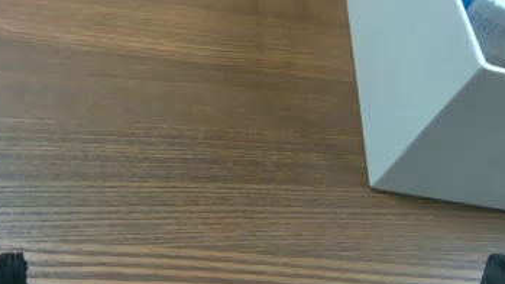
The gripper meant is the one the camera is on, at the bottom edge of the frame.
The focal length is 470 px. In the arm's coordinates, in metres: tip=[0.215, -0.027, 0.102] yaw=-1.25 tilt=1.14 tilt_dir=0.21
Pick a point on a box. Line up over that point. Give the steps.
Box: pixel (492, 138)
Where the gripper would land: below the image
Gap right in the image ≈ 0.125 m
Gap up in the image ≈ 0.092 m
Image right, in the arm's axes = (cos(yaw), sin(yaw)) = (cos(-1.25), sin(-1.25)) = (0.315, -0.949)
Image up, in the arm's axes = (-sin(yaw), cos(yaw)) = (0.949, 0.315)
Move = gap right * image right + gap up * image up = 0.125 * (0.315, -0.949) + 0.092 * (0.949, 0.315) = (0.127, -0.090) m
Target = tip + move = (0.215, -0.027) + (0.127, -0.090) = (0.342, -0.117) m
Distance to move = sqrt(0.127^2 + (-0.090)^2) = 0.156 m
Lined up before moving (within 0.02 m)? 0.156 >= 0.02, so no
